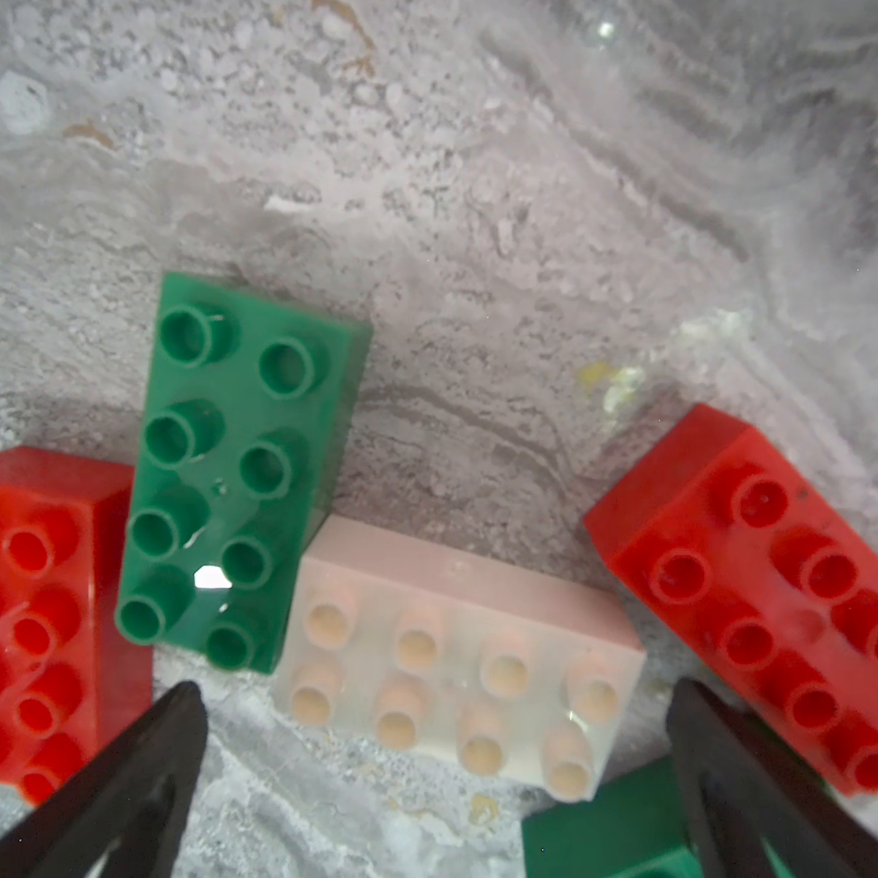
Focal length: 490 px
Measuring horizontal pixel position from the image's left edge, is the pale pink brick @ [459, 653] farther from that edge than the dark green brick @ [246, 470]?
Yes.
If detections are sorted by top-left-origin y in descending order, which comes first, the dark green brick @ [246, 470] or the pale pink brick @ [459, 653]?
The pale pink brick.
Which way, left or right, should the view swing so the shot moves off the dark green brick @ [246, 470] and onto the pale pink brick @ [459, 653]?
Right.
